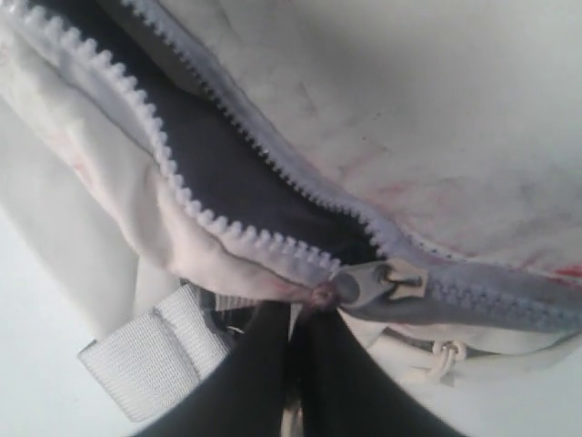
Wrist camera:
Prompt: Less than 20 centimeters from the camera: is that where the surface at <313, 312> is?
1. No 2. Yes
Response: 2

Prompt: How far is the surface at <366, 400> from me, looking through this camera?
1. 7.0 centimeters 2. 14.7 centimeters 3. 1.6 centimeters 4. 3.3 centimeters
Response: 1

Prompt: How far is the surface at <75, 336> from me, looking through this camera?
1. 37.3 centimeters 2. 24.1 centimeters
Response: 2

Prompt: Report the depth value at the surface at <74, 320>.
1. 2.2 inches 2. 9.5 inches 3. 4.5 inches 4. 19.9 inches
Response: 2

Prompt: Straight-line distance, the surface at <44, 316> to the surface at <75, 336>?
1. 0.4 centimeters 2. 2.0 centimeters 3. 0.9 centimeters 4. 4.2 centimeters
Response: 2

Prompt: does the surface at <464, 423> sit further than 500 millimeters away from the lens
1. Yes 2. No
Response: 2

